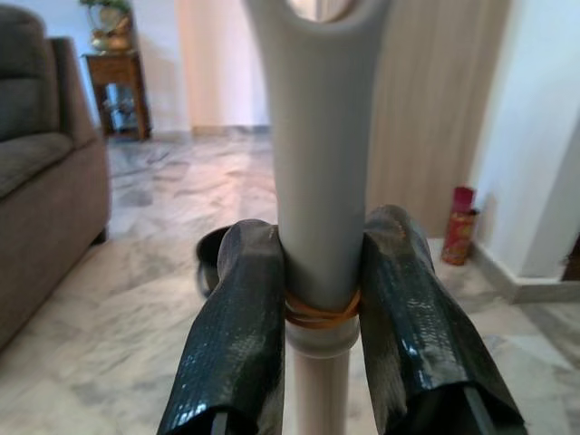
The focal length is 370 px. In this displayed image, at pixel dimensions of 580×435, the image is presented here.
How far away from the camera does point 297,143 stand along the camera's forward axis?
68 millimetres

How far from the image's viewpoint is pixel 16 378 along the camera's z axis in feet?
3.281

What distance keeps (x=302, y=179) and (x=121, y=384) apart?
1120 mm

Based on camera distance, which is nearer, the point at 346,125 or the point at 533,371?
the point at 346,125

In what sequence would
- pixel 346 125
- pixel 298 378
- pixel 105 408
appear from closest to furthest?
pixel 346 125 < pixel 298 378 < pixel 105 408

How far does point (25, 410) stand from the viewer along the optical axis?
3.035 ft

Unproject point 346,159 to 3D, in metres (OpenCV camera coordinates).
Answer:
(0.010, -0.011, 0.072)

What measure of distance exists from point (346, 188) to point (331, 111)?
16mm

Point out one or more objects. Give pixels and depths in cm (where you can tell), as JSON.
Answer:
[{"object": "broom handle", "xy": [317, 181], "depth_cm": 7.1}, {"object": "orange rubber band", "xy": [319, 313]}]

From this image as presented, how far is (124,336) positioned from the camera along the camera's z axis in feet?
3.708

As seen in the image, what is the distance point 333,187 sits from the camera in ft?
0.238

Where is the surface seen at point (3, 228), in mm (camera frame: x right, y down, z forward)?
(-728, 37, 922)

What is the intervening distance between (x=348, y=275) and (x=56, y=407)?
114.7cm

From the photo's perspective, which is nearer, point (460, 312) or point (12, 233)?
point (460, 312)

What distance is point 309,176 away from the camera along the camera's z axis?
71mm

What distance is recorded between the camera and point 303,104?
0.065m

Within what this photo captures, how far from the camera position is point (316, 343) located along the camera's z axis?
96 mm

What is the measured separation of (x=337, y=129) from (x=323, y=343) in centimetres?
5.7
